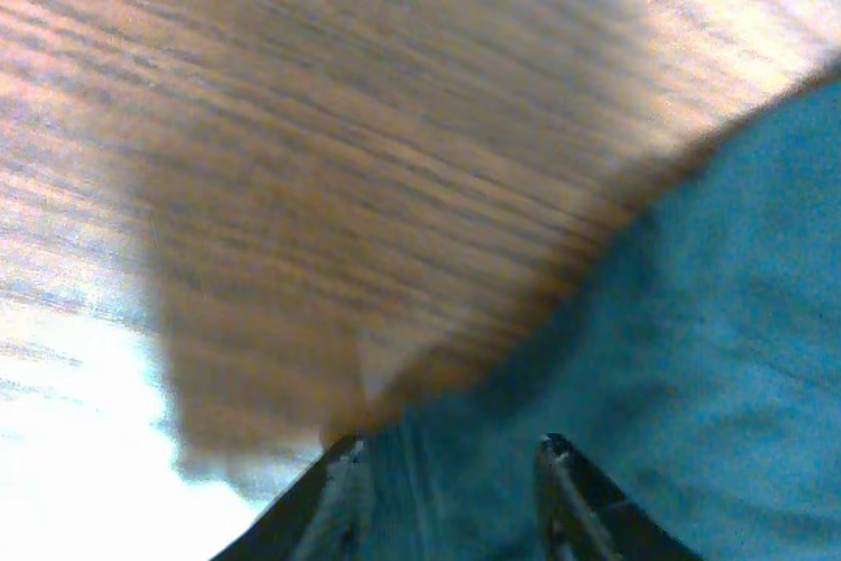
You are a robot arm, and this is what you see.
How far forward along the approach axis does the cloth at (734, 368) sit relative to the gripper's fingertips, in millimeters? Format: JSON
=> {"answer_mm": 37}
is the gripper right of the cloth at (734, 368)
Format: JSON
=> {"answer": false}
